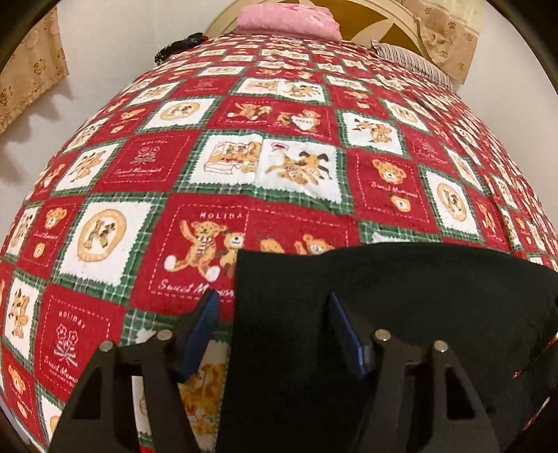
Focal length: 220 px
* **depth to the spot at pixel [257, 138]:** 20 centimeters
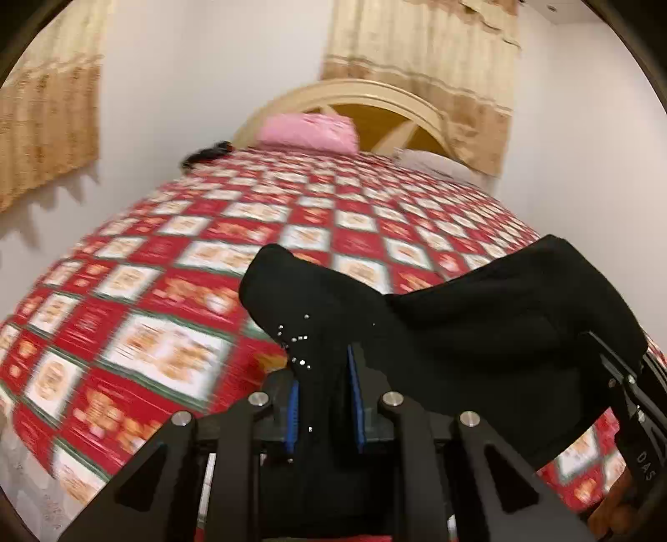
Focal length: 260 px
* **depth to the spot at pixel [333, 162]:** 109 centimeters
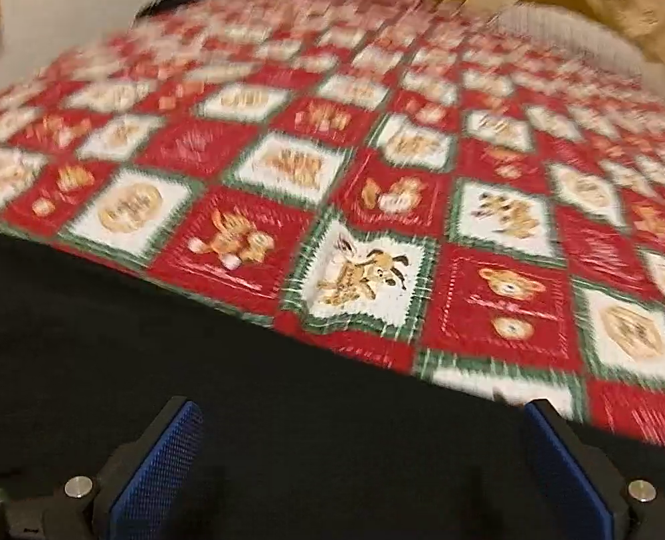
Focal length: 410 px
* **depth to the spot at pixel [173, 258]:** 25 centimeters
